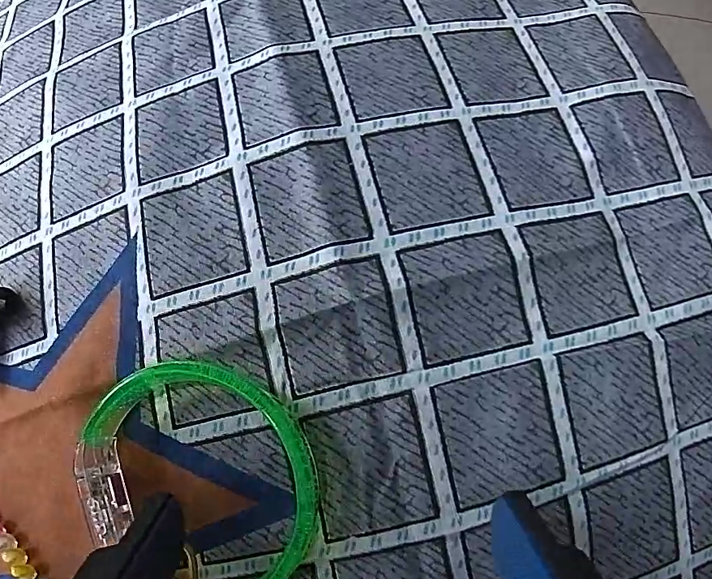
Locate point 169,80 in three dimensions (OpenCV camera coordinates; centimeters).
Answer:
(-7.2, -8.6, 17.7)

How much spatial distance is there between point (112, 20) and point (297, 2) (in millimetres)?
89

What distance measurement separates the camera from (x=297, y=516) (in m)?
0.129

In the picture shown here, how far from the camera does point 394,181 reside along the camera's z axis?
160mm

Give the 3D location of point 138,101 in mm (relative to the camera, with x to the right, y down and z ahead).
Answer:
(-84, -78, 175)

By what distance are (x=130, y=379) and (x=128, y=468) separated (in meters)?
0.030

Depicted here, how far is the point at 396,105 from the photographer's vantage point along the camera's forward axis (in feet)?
0.549

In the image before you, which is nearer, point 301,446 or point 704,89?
point 301,446

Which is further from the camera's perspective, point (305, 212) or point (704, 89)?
point (704, 89)

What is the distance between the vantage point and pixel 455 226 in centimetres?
15.5

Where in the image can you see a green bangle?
[300, 457]

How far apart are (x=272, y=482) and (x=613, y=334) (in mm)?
115

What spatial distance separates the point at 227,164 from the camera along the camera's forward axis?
0.164 meters

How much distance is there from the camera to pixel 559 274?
14.9 cm

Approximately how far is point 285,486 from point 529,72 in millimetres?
171

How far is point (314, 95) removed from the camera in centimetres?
16.9

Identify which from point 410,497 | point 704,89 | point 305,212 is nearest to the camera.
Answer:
point 410,497

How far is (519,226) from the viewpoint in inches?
6.02
